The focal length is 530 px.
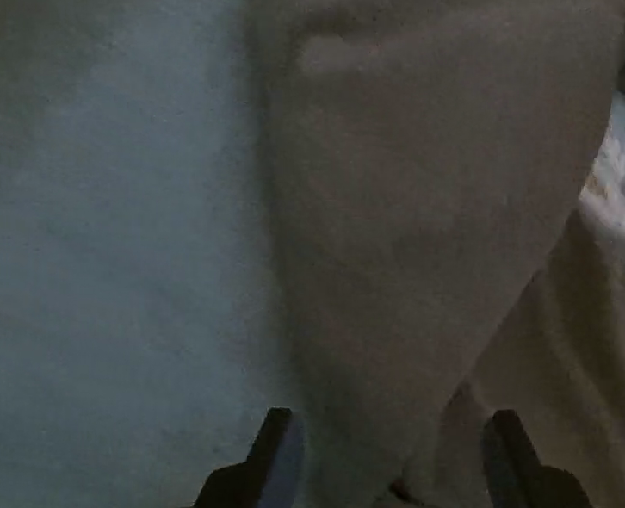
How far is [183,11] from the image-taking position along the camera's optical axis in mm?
187

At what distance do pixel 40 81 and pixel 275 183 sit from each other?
8.9cm

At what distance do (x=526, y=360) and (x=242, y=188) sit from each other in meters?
0.126

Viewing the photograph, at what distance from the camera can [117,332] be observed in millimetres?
136

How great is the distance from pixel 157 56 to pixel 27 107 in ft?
0.167

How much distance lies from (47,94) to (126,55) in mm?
33

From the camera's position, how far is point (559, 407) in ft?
0.620

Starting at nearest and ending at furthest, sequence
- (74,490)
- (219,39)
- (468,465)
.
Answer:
(74,490) < (468,465) < (219,39)

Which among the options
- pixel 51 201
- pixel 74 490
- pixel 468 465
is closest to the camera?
pixel 74 490

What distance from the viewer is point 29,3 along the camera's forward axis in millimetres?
158

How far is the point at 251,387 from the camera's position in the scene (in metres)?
0.147

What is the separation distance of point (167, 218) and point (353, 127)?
72 mm

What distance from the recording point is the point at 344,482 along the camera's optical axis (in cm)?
14.6

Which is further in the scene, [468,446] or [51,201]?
[468,446]

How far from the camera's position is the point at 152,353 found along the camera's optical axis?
0.454 feet

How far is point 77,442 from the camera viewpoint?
120mm

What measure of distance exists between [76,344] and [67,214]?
3.8cm

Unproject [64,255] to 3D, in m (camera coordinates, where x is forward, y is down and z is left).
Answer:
(0.137, 0.000, 0.070)

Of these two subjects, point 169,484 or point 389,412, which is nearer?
point 169,484

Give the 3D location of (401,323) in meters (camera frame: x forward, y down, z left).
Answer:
(0.161, 0.022, -0.028)

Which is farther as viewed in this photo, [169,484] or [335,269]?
[335,269]

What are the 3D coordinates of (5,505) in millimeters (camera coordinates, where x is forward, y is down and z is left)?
(105, 60, 79)

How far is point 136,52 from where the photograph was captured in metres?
0.171
